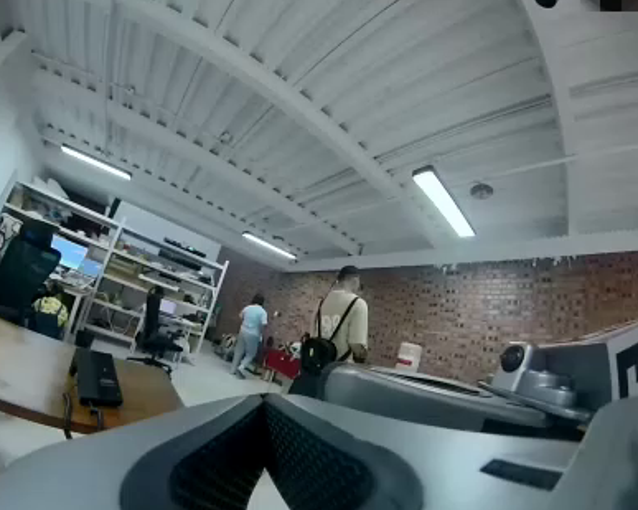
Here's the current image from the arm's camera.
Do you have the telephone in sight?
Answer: yes
